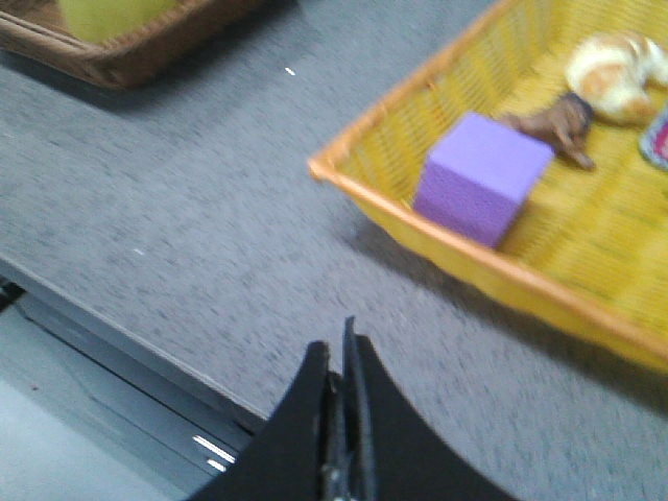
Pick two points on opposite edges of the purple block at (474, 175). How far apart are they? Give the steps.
Actual span ≈ 6.0 cm
Edge pixels: (429, 155), (525, 198)
Apparent span = √((525 - 429)² + (198 - 155)²) = 105 px
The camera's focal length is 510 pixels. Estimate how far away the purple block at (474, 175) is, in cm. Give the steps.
Distance = focal length × actual span / apparent span = 510 × 6.0 / 105 = 29.1 cm
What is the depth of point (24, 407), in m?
1.111
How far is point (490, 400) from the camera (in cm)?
28.9
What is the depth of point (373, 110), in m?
0.344
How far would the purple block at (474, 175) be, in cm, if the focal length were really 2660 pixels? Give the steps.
Distance = focal length × actual span / apparent span = 2660 × 6.0 / 105 = 152.0 cm
